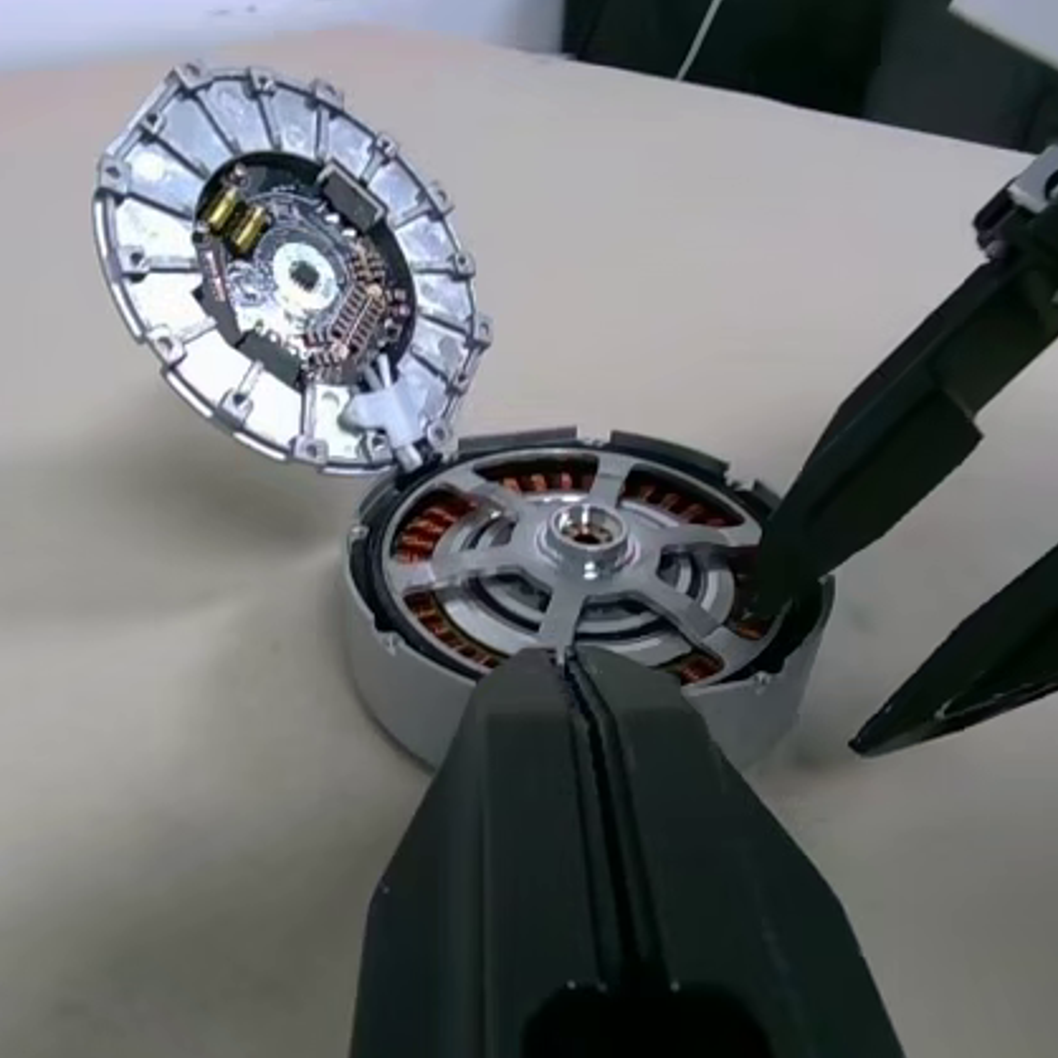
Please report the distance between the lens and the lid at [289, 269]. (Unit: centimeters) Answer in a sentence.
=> Seen from the camera, the lid at [289, 269] lies at a depth of 21 centimeters.
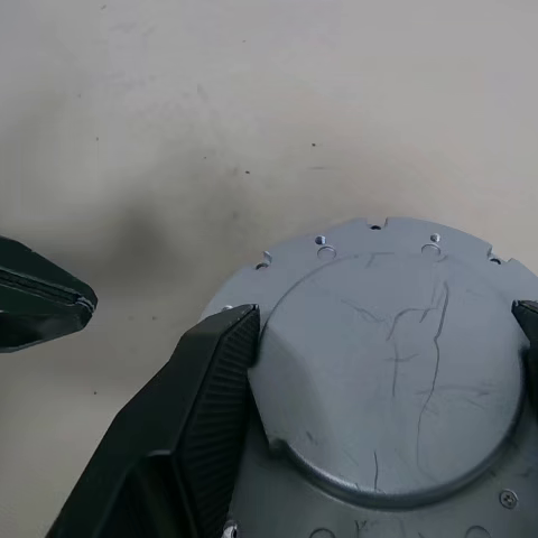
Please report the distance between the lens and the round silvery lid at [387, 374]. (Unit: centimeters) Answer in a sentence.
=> Seen from the camera, the round silvery lid at [387, 374] lies at a depth of 9 centimeters.
